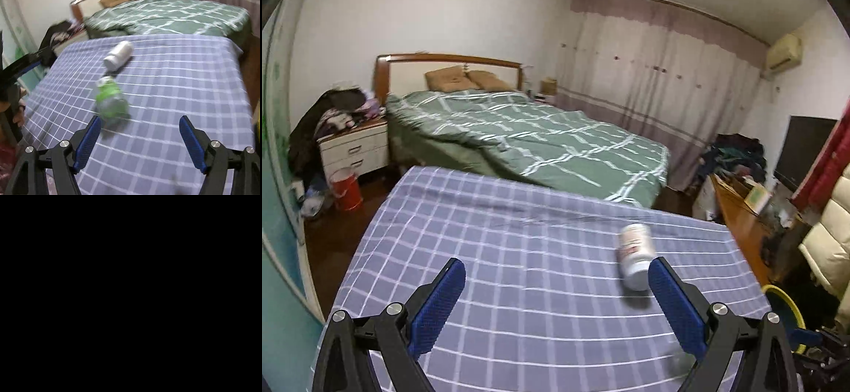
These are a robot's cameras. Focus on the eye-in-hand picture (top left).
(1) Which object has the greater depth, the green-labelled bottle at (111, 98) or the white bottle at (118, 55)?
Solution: I think the white bottle.
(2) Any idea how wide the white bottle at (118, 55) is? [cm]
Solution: Just about 5.0 cm.
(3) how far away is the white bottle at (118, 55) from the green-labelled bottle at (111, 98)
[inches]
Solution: Roughly 5.8 in.
